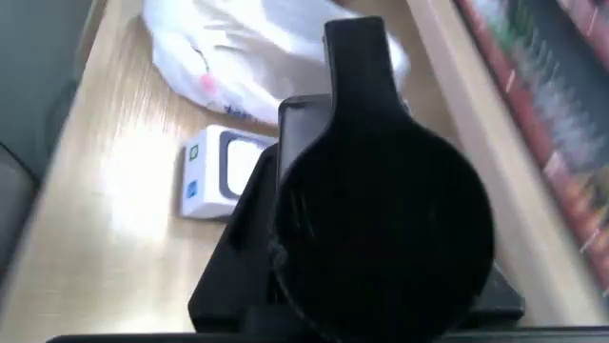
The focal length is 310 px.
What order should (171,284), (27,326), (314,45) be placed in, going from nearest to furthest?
(27,326), (171,284), (314,45)

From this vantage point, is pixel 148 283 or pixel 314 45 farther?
pixel 314 45

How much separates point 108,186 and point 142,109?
0.088 meters

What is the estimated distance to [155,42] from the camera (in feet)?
1.146

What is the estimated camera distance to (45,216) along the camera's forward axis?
226 millimetres

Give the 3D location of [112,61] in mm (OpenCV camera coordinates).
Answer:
(-188, -107, 304)

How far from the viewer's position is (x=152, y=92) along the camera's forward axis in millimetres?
324

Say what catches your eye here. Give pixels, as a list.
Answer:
- white shopping bag [257, 57]
- dark package [382, 219]
- scanner [214, 171]

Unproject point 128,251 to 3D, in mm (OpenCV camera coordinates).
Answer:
(-146, 68, 258)

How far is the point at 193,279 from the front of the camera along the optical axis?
0.291 meters

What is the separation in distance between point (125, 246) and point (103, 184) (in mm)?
56

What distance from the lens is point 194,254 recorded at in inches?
11.77

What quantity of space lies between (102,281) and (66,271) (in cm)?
2.5

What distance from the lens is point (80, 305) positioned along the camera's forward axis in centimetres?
22.4

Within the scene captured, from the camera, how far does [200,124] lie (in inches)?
14.10

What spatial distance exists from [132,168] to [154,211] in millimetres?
45

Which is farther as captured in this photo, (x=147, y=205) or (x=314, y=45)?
(x=314, y=45)

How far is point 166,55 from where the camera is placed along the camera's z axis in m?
0.349
